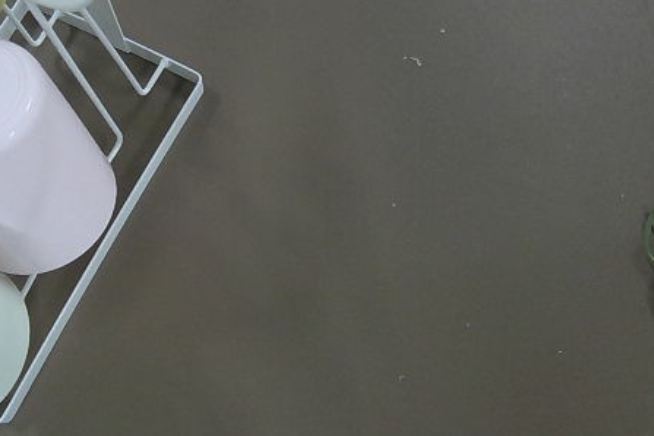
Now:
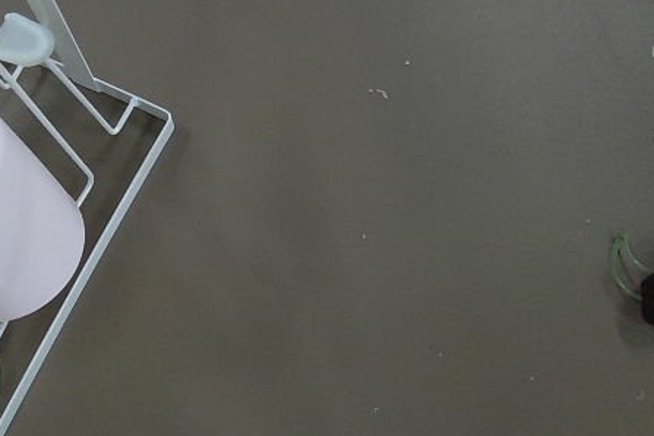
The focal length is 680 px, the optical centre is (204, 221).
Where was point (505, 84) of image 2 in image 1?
[542, 54]
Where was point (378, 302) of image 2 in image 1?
[406, 270]
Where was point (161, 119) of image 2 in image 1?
[191, 81]
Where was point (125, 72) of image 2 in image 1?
[155, 32]
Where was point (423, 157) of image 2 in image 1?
[456, 126]
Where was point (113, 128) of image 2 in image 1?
[143, 88]
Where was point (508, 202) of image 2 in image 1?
[541, 174]
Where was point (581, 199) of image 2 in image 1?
[616, 174]
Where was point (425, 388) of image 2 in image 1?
[451, 358]
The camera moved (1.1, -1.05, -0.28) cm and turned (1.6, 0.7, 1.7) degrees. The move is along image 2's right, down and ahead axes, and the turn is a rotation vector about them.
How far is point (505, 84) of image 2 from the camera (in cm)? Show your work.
Match in image 1: (542, 54)
Lens distortion: small
Without the rotation = (542, 54) rotated by (-1.6, -0.7, -1.7) degrees = (525, 65)
Shift in x = 525 - 505 = 20 px
Pixels from centre = 525 - 204 = 321 px
Depth = (focal length * move right - pixels from centre * move ahead) / shift = (680 * 1.1 - 321 * (-0.28)) / 20 = (748 - (-89.88)) / 20 = 837.88 / 20 = 41.9 cm
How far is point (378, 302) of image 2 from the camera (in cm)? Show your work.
Match in image 1: (406, 270)
Lens distortion: small
Without the rotation = (406, 270) rotated by (-1.6, -0.7, -1.7) degrees = (399, 283)
Shift in x = 399 - 378 = 21 px
Pixels from centre = 399 - 204 = 195 px
Depth = (focal length * move right - pixels from centre * move ahead) / shift = (680 * 1.1 - 195 * (-0.28)) / 21 = (748 - (-54.6)) / 21 = 802.6 / 21 = 38.2 cm
